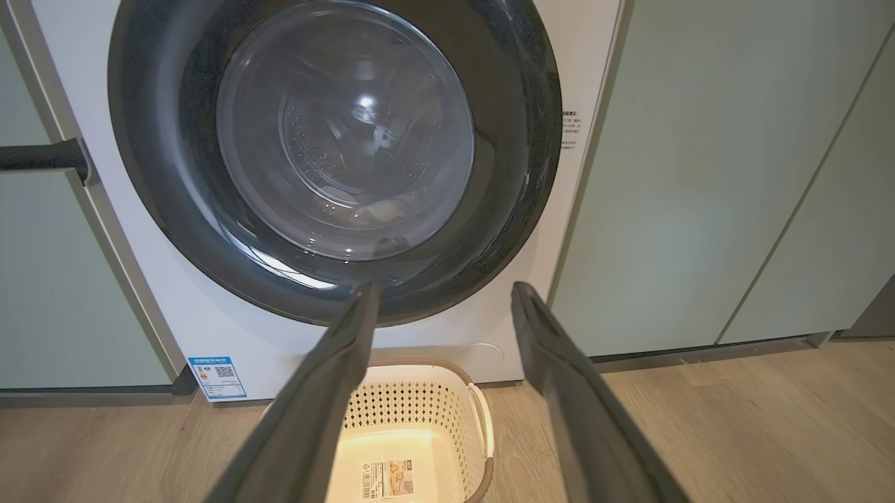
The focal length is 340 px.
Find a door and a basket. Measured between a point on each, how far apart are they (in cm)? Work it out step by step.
Door: at (161, 175), depth ≈ 36.4 cm
Basket: at (419, 413), depth ≈ 58.9 cm
Difference across the image ≈ 45.4 cm
Depth difference = 58.9 - 36.4 = 22.5 cm
Distance = √(difference across the image² + depth difference²) = √(45.4² + 22.5²) = 50.7 cm
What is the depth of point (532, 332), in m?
0.079
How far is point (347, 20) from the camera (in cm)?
34.1
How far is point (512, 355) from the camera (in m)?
0.627
